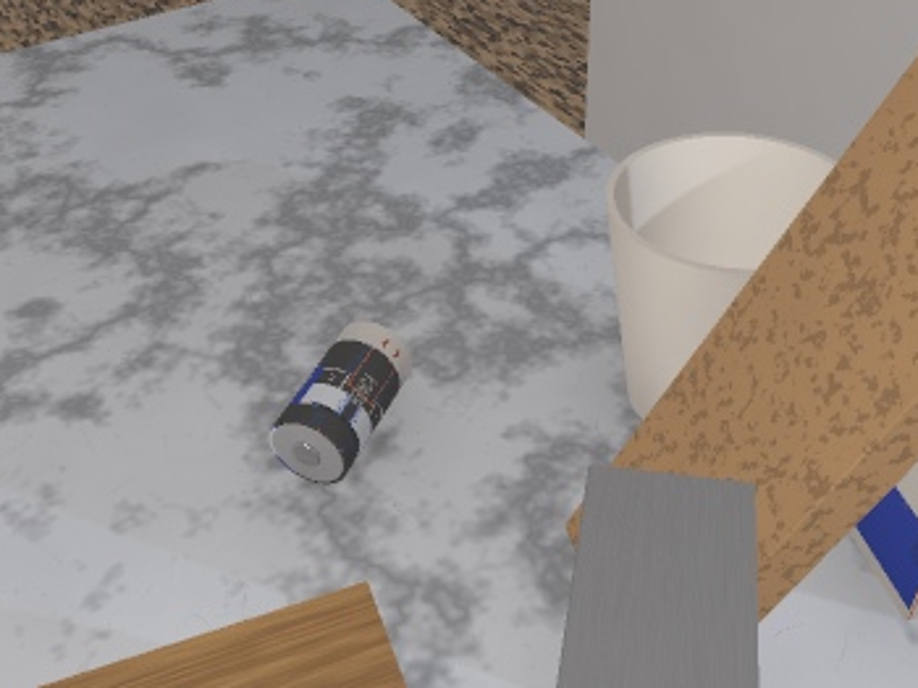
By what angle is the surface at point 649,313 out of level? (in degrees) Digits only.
81

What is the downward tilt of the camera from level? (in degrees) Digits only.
40

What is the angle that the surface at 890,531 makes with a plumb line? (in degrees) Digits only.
0

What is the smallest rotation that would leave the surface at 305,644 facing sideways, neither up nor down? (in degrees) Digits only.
90

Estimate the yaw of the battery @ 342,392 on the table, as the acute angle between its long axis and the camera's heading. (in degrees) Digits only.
24

